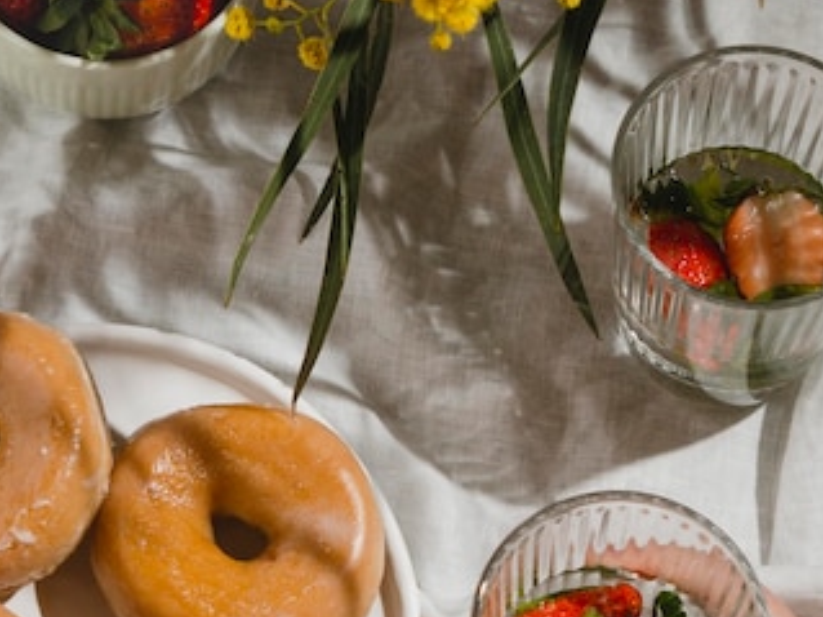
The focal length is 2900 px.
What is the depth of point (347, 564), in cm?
80.6
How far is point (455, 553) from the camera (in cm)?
85.6
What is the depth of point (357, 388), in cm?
87.2
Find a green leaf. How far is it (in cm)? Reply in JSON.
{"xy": [532, 161], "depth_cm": 75.0}
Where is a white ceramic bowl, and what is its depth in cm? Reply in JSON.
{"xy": [96, 73], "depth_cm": 84.2}
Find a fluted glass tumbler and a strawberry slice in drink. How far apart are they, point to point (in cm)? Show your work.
Fluted glass tumbler: pixel (759, 125), depth ≈ 87.8 cm
Strawberry slice in drink: pixel (777, 243), depth ≈ 84.3 cm
Offset across the image ≈ 3.8 cm
Depth offset = 87.8 - 84.3 = 3.5 cm
Straight-line distance = √(offset across the image² + depth offset²) = √(3.8² + 3.5²) = 5.2 cm
